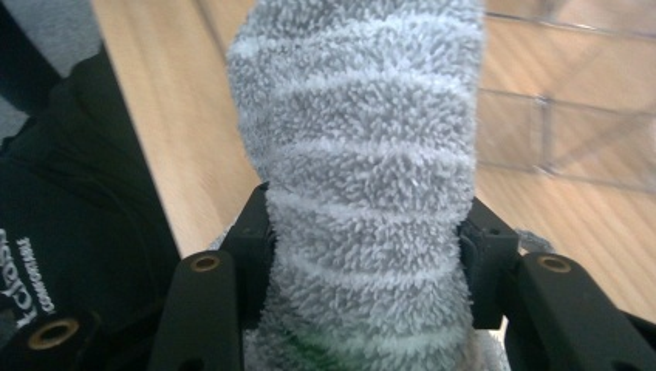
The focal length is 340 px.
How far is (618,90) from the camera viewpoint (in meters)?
0.20

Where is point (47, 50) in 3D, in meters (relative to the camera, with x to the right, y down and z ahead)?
(-0.795, -0.383, 0.947)

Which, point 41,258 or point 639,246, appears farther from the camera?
point 41,258

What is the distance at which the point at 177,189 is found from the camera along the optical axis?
182 millimetres

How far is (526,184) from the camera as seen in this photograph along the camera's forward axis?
0.18 meters

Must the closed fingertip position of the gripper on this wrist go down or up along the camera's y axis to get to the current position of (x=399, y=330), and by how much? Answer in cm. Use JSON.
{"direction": "down", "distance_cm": 2.2}

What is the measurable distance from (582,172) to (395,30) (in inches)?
6.67

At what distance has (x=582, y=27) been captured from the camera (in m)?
0.21

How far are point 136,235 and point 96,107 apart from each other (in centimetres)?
12.9

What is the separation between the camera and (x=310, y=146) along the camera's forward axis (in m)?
0.07

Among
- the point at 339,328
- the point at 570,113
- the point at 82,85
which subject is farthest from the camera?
the point at 82,85

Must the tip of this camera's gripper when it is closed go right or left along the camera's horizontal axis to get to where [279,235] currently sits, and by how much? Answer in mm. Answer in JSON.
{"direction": "left", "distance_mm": 20}

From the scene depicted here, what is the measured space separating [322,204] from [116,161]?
0.890 feet

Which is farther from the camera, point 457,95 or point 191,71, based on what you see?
point 191,71

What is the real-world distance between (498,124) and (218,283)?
0.18 m

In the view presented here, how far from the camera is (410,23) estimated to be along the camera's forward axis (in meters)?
0.07

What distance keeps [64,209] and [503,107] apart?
0.30m

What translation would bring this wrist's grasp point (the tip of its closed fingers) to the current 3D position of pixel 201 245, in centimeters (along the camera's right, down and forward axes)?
(-7.3, 2.4, 6.0)

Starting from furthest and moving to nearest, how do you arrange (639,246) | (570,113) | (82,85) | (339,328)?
(82,85) > (570,113) > (639,246) > (339,328)

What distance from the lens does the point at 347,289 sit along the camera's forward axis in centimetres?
6.8

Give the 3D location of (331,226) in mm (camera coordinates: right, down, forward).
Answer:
(1, 9, 70)

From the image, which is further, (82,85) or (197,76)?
(82,85)

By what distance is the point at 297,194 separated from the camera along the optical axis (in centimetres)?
7.5

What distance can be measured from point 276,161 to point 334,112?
1.9 centimetres

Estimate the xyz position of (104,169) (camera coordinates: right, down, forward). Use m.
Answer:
(-0.184, -0.013, 0.275)

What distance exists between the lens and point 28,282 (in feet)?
0.67

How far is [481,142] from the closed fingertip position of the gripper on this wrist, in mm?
111
